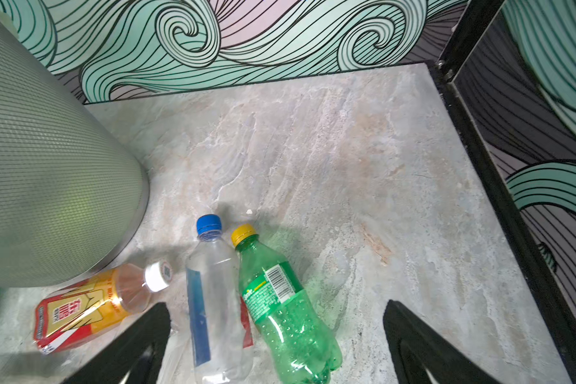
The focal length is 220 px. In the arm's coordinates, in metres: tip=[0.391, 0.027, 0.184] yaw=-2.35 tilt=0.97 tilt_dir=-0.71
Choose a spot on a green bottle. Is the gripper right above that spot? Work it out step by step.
Green bottle: pixel (302, 342)
Where the gripper would land: (287, 315)
Offset right in the image ≈ 0.013 m
Offset up in the image ≈ -0.021 m
Image right, in the arm's axes = (cos(yaw), sin(yaw)) = (cos(-2.35), sin(-2.35)) = (-0.703, -0.711)
Image up, in the arm's axes = (-sin(yaw), cos(yaw)) = (0.711, -0.703)
Move = offset right × image right + offset up × image up = 0.013 × (-0.703, -0.711) + (-0.021) × (0.711, -0.703) = (-0.024, 0.006) m
Goal = tip + move = (0.391, 0.027) + (-0.024, 0.006) = (0.367, 0.033) m
Distance to move = √((-0.024)² + 0.006²) = 0.025 m
Lined up (within 0.02 m)? 0.025 ≥ 0.02, so no
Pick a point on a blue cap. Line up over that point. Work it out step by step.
Blue cap: pixel (207, 223)
Where the gripper would land: (287, 315)
Offset right in the image ≈ -0.096 m
Offset up in the image ≈ 0.094 m
Image right, in the arm's axes = (cos(yaw), sin(yaw)) = (cos(-2.35), sin(-2.35)) = (-0.703, -0.711)
Image up, in the arm's axes = (-sin(yaw), cos(yaw)) = (0.711, -0.703)
Move = offset right × image right + offset up × image up = -0.096 × (-0.703, -0.711) + 0.094 × (0.711, -0.703) = (0.134, 0.002) m
Goal = tip + move = (0.391, 0.027) + (0.134, 0.002) = (0.525, 0.029) m
Distance to move = √(0.134² + 0.002²) = 0.134 m
Lined up before moving (within 0.02 m)? 0.134 ≥ 0.02, so no
